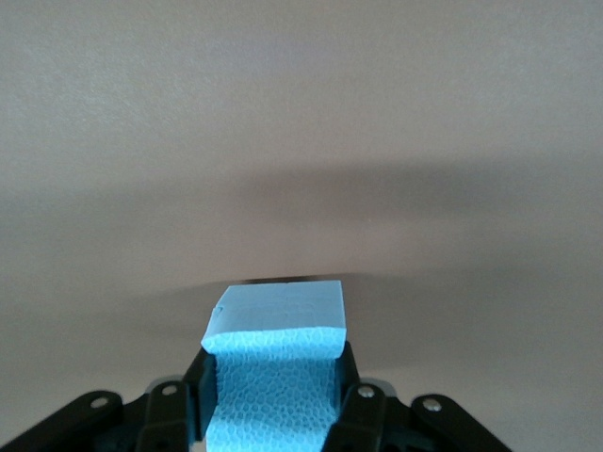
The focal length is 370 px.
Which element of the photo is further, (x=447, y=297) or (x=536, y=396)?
(x=536, y=396)

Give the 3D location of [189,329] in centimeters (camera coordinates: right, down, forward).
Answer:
(-6.9, 6.1, 22.0)

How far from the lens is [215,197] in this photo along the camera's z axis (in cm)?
20.0

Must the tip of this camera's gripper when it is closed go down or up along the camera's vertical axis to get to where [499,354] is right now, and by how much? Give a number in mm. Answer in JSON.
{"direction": "down", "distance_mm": 22}

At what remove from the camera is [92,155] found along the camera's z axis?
0.192 m

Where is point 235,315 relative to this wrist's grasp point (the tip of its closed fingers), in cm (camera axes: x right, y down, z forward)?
(-2.1, -1.9, 0.4)

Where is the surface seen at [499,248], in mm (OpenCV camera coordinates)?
(116, 12, 214)

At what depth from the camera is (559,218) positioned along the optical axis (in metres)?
0.211

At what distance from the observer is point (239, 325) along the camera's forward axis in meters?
0.157

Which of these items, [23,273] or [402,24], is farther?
[23,273]

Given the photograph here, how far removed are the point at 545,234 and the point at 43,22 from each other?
0.953ft

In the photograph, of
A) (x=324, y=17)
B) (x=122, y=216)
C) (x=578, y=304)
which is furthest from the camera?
(x=578, y=304)

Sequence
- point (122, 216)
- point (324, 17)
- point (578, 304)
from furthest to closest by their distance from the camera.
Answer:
point (578, 304)
point (122, 216)
point (324, 17)

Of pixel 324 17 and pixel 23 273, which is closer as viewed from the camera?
pixel 324 17

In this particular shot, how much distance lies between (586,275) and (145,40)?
0.282 meters

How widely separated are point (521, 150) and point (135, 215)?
217 mm

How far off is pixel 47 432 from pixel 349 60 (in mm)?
189

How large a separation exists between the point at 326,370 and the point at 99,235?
0.146 metres

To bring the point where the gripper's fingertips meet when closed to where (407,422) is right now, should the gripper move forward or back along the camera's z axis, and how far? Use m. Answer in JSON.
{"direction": "back", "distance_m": 0.056}

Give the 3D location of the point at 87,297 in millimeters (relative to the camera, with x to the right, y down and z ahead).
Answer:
(-127, 41, 212)

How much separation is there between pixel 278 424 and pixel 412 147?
0.151 metres

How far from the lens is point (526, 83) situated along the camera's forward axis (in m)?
0.191

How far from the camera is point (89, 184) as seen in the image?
0.643ft

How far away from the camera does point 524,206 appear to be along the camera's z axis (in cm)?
20.8

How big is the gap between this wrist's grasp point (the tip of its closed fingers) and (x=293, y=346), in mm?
18

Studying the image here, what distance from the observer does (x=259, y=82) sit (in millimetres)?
186

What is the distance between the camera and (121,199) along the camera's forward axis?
0.199 metres
